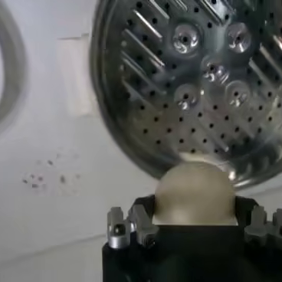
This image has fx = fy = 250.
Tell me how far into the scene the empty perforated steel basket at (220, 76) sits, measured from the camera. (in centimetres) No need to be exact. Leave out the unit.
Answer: 33
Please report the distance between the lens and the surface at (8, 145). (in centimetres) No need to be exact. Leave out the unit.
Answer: 51
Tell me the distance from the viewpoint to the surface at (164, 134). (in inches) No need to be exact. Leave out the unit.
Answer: 14
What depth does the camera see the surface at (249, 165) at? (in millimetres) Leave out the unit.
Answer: 323
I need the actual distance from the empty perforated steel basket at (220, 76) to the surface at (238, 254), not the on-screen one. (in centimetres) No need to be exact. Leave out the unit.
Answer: 25
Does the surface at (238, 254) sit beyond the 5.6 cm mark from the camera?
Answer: Yes
